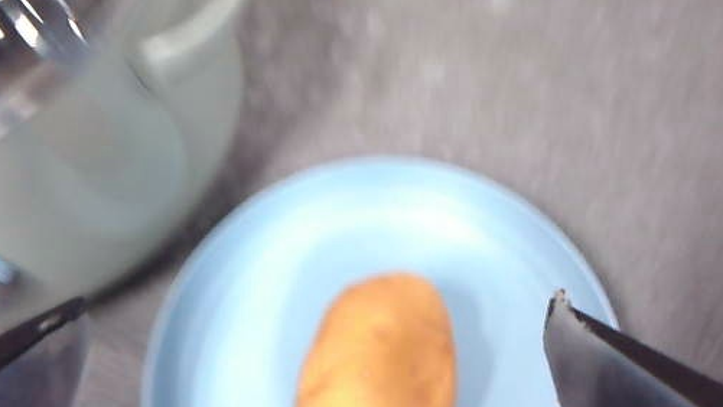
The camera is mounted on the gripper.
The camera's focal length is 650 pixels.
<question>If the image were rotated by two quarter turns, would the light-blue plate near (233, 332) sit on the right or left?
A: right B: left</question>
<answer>A: right</answer>
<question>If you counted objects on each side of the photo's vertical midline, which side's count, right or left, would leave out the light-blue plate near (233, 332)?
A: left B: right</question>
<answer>B: right</answer>
